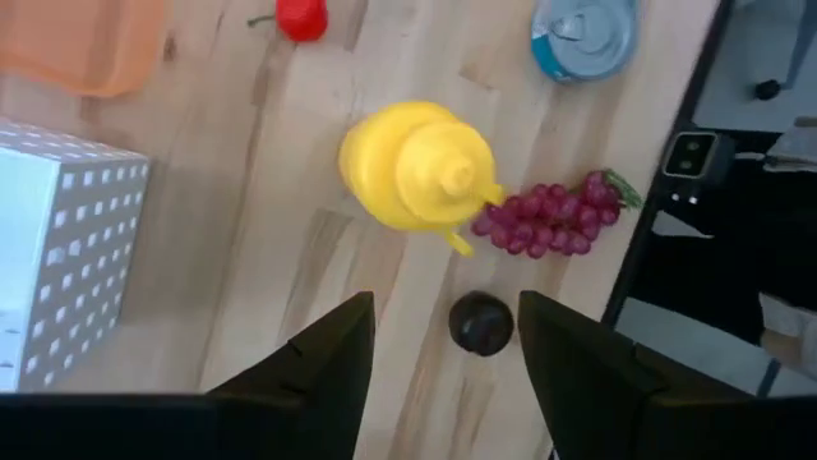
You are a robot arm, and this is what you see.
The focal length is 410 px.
Query: If a loop walks image rows from top to bottom, which of the bottle at (415, 166) or the dark plum does it hit last?
Result: The dark plum.
Query: Suppose you skip the dark plum except when it is farther from the camera than the bottle at (415, 166). Do you skip the dark plum?
Result: No.
Query: Stretching a string straight from the camera to each, which of the dark plum or the bottle at (415, 166) needs less string?
Result: The bottle.
